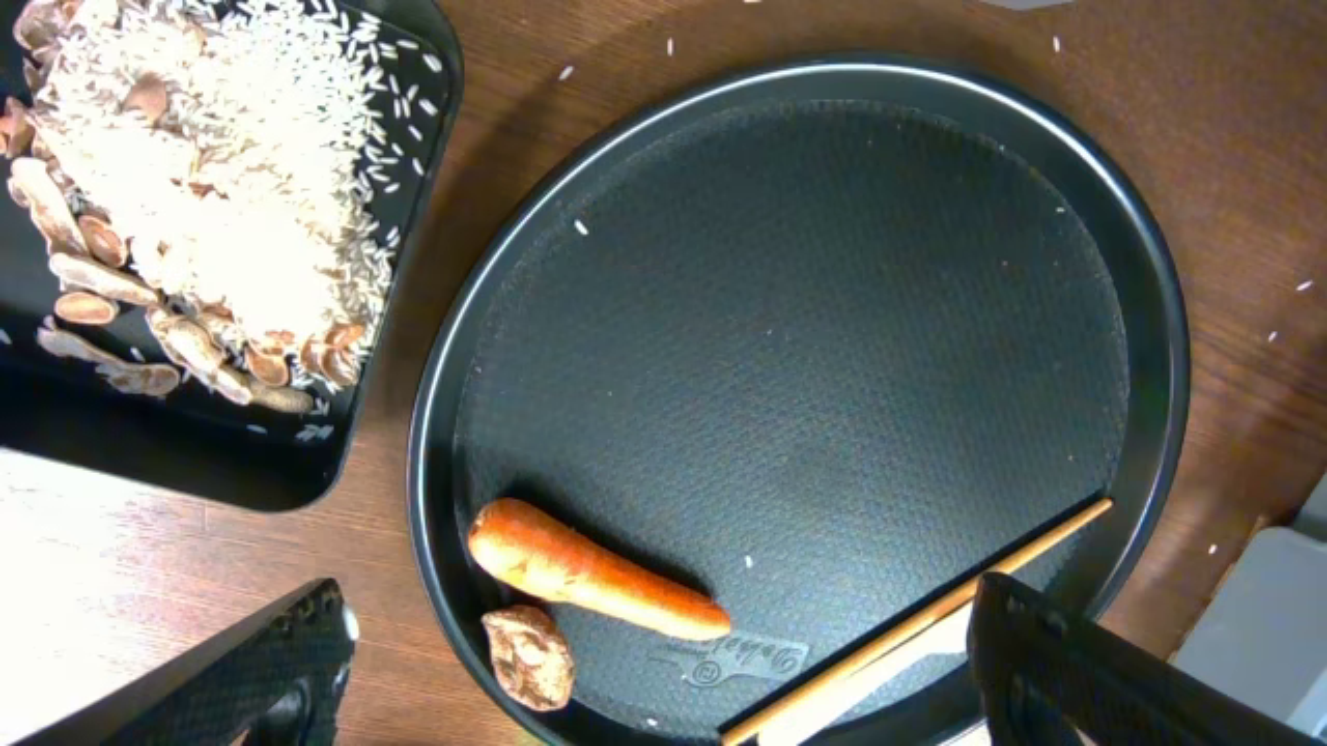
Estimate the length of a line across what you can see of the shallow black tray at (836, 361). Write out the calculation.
Actual span: about 34.8 cm
Opposite edges: (410, 513), (1168, 261)
Apparent span = sqrt((1168 - 410)^2 + (513 - 261)^2) = 799 px
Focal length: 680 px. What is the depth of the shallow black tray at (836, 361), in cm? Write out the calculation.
Distance from the camera = focal length * actual span / apparent span = 680 * 34.8 / 799 = 29.6 cm
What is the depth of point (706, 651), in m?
0.34
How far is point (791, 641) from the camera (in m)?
0.35
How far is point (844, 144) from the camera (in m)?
0.27
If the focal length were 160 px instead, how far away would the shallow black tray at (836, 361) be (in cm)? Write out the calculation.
Distance from the camera = focal length * actual span / apparent span = 160 * 34.8 / 799 = 7.0 cm
